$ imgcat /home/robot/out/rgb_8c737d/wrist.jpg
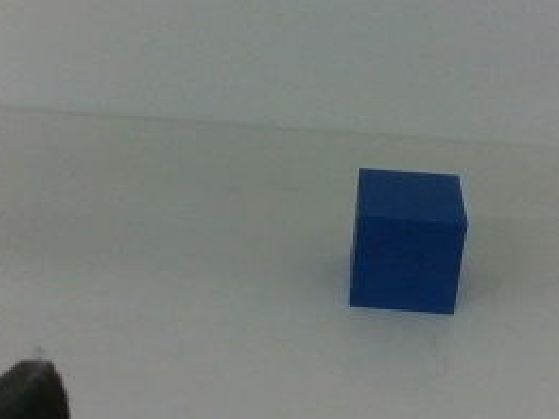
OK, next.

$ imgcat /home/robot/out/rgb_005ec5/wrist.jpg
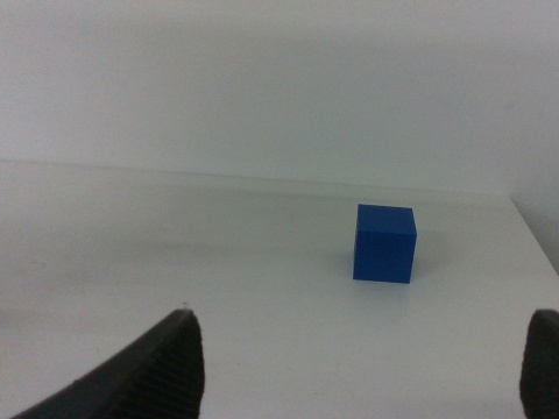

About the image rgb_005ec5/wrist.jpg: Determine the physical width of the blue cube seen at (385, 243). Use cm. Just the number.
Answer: 5.0
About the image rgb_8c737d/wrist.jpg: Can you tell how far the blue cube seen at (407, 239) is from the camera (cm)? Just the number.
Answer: 44.1
